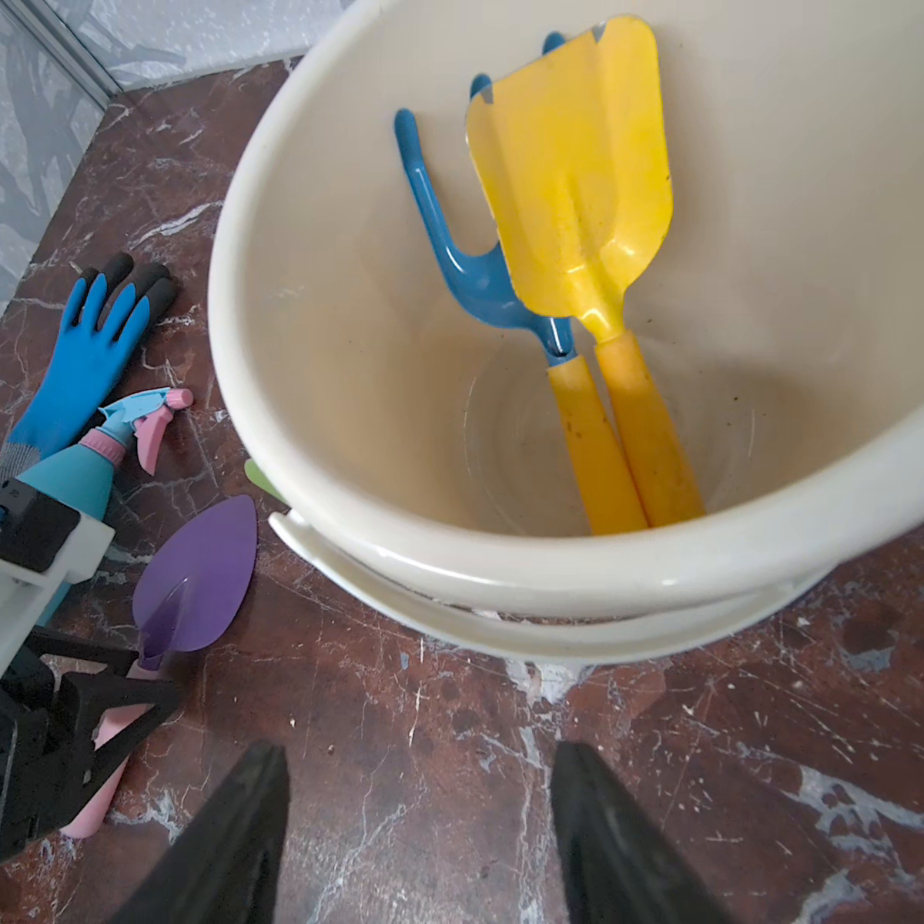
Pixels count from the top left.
Prompt: The purple trowel @ (195, 582) width?
1. 68 millimeters 2. 19 millimeters 3. 126 millimeters 4. 36 millimeters
Response: 1

Prompt: Which is nearer in depth, the yellow shovel @ (564, 126) or the purple trowel @ (195, 582)?
1. the purple trowel 2. the yellow shovel
Response: 2

